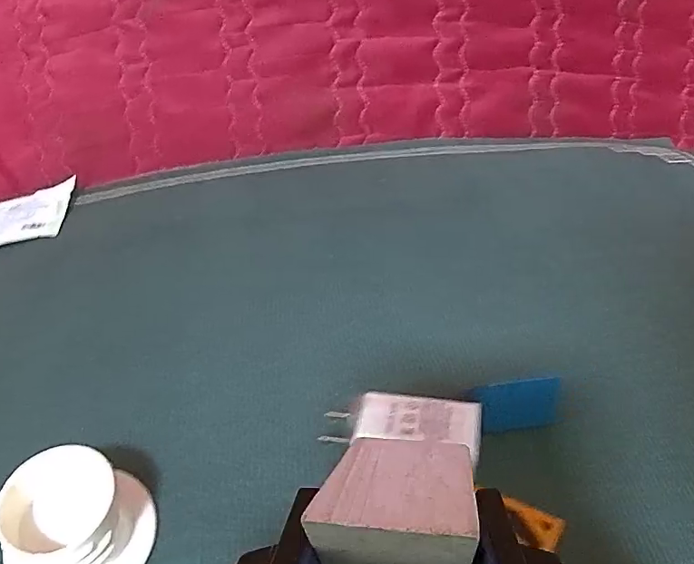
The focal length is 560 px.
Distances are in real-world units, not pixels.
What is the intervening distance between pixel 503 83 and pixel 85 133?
0.411 meters

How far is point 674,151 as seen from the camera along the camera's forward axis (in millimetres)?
503

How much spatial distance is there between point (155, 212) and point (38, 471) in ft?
0.930

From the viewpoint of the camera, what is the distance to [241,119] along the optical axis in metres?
0.509

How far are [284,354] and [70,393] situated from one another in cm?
10.9

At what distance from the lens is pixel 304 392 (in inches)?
9.41

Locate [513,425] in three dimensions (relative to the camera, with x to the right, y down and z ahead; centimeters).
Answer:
(6.5, 5.6, 20.7)

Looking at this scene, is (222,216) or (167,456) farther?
(222,216)

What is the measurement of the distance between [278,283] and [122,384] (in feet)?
0.352

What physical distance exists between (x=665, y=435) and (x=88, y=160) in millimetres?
525

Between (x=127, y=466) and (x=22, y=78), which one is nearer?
(x=127, y=466)

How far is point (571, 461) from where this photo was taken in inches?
7.62

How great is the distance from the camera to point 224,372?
25.4 cm

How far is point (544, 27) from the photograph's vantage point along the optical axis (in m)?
0.498

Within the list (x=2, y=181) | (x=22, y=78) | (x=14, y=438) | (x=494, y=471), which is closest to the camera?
(x=494, y=471)

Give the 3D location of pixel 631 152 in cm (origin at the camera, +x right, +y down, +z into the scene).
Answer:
(28.3, -14.0, 50.6)

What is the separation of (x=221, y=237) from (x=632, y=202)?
12.35 inches

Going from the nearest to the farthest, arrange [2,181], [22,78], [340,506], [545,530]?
[340,506] → [545,530] → [22,78] → [2,181]

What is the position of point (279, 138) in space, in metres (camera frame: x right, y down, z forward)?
(-0.065, -0.138, 0.522)

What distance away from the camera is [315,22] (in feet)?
1.574

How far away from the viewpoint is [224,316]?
0.293m

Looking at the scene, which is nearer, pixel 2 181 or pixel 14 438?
pixel 14 438

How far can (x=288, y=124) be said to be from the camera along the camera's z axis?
0.518 m
